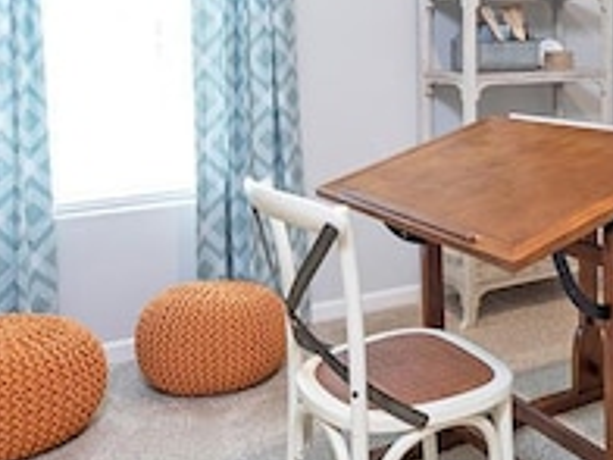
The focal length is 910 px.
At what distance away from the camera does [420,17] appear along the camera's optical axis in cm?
394

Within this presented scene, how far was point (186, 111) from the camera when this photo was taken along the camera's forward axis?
3666mm

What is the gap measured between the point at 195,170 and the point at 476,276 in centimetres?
122

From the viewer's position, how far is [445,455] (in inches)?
105

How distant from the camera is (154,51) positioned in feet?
11.9

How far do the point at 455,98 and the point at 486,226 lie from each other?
235 cm

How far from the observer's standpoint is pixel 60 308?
3585mm

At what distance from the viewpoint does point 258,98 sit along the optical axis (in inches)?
141

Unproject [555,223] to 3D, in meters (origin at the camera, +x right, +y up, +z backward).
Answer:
(0.47, 0.01, -1.67)

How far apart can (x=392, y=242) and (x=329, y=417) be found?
87.8 inches

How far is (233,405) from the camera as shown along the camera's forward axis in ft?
10.5

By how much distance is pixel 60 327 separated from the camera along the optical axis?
3.02m

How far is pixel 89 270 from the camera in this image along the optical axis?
361cm

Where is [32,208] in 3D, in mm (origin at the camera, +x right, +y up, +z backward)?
(-891, 92, -3358)

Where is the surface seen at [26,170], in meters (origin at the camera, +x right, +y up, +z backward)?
(-0.91, 0.22, -3.33)

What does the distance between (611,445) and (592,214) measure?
0.53 meters

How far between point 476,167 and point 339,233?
0.69 m

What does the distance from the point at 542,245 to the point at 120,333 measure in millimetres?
2377

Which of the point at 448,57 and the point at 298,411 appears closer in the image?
the point at 298,411
